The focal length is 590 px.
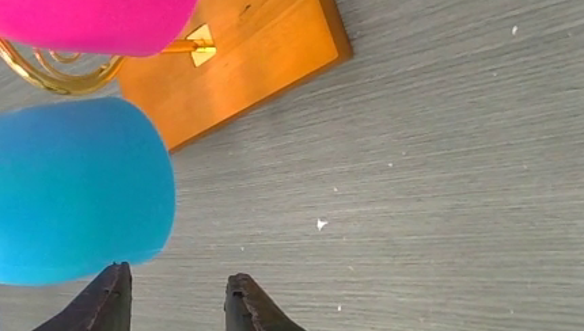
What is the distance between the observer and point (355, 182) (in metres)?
0.41

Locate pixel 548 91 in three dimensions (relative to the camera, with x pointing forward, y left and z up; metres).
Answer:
(0.333, -0.129, 0.037)

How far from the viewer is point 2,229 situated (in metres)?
0.20

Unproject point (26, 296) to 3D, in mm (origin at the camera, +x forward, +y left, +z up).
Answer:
(718, 349, -172)

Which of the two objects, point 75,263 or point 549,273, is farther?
point 549,273

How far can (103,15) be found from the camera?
210 millimetres

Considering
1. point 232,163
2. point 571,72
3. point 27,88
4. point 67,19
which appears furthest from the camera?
point 27,88

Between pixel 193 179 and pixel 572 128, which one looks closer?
pixel 572 128

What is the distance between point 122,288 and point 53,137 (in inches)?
4.97

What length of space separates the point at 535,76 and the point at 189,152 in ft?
0.88

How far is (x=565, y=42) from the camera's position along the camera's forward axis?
325 mm

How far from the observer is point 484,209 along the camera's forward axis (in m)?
0.36

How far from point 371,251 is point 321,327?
0.08 m

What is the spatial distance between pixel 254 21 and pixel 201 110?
0.271 ft

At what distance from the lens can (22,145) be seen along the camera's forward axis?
0.22m

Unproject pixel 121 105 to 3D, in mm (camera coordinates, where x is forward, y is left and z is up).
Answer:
(261, 78, 28)

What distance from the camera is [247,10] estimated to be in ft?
1.36

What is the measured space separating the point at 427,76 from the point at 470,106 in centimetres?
3.1

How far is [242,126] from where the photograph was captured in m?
0.46

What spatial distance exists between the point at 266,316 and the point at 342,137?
0.31 m

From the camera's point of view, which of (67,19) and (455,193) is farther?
(455,193)

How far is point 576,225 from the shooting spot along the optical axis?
332 millimetres

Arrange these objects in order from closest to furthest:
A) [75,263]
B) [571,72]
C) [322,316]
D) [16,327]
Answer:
[75,263] → [571,72] → [322,316] → [16,327]
